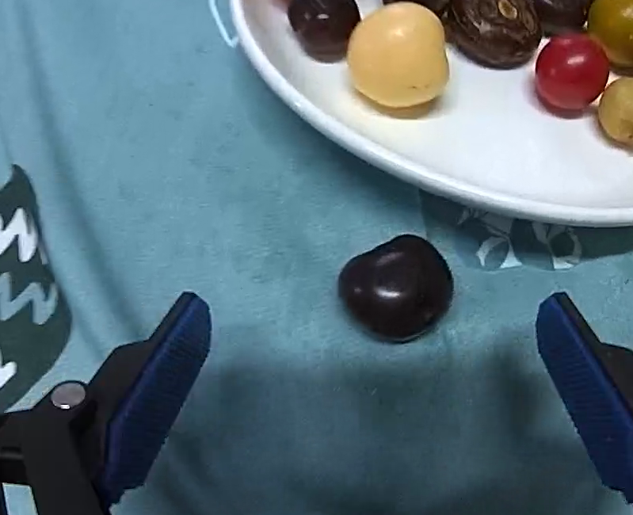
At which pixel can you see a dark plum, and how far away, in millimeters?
(394, 286), 131 millimeters

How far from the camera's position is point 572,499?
118 mm

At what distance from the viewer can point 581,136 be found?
17.0cm

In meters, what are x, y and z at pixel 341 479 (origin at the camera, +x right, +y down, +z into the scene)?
(0.005, 0.063, 0.127)

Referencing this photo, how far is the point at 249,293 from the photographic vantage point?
0.153m

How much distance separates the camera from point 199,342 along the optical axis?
0.114 meters

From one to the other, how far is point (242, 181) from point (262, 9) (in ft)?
0.238

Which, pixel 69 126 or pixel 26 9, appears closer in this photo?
pixel 69 126

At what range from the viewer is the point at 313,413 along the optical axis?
0.136 m

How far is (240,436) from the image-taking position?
0.133m

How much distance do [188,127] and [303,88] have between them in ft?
0.164

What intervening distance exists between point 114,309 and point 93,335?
0.038 feet

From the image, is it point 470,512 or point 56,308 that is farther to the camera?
point 56,308

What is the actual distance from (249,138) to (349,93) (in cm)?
4.3

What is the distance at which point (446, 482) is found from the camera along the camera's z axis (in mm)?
125

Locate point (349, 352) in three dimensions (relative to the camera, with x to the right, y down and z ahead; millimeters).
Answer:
(9, 28, 144)

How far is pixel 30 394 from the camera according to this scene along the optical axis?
5.42 inches
